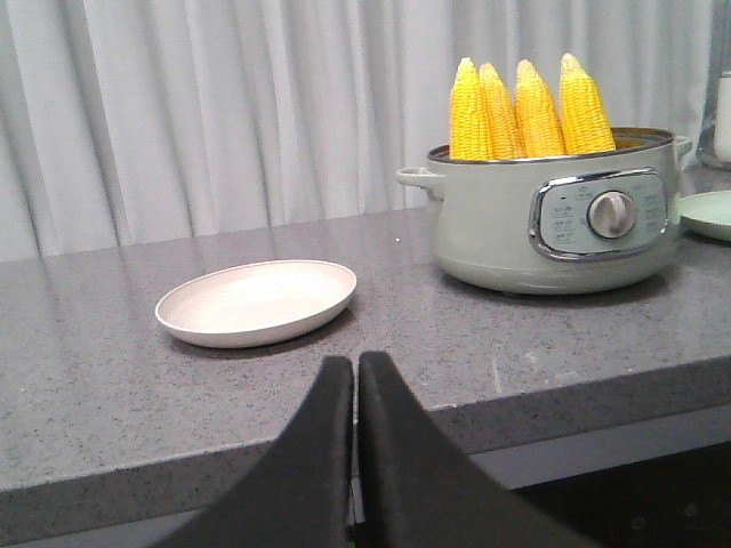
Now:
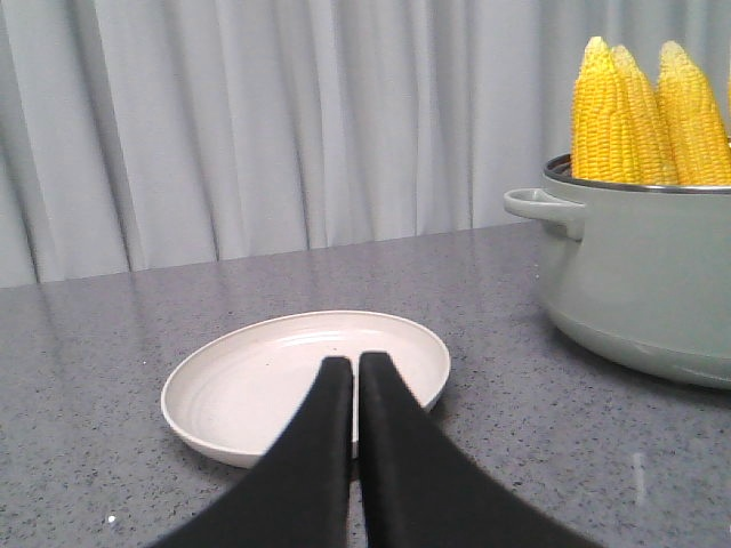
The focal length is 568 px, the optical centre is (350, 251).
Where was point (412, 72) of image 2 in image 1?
[351, 81]
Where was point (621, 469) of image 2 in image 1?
[453, 337]
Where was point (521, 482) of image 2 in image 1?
[390, 346]
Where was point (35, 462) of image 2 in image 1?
[67, 357]
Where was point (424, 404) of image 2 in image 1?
[331, 306]
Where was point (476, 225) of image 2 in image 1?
[408, 205]
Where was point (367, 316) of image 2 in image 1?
[305, 263]
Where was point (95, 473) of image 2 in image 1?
[111, 359]
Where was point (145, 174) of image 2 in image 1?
[131, 164]
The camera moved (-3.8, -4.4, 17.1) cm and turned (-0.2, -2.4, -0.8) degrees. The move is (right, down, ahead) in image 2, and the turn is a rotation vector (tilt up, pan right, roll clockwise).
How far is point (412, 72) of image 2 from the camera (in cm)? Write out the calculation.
In image 1: (351, 81)
Lens distortion: small
With the camera's turn undone = (351, 81) rotated by (0.2, 2.4, 0.8) degrees = (377, 79)
Parallax in x = 377 - 412 = -35 px
Pixels from centre = 377 - 350 = 27 px
Depth = (focal length * move right - pixels from centre * move ahead) / parallax = (568 * (-3.8) - 27 * 17.1) / (-35) = (-2158.4 - 461.7) / (-35) = -2620.1 / (-35) = 74.9 cm
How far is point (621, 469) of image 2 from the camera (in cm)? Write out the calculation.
In image 1: (453, 337)
Lens distortion: small
With the camera's turn undone = (453, 337) rotated by (0.2, 2.4, 0.8) degrees = (477, 337)
Parallax in x = 477 - 621 = -144 px
Pixels from centre = 477 - 350 = 127 px
Depth = (focal length * move right - pixels from centre * move ahead) / parallax = (568 * (-3.8) - 127 * 17.1) / (-144) = (-2158.4 - 2171.7) / (-144) = -4330.1 / (-144) = 30.1 cm
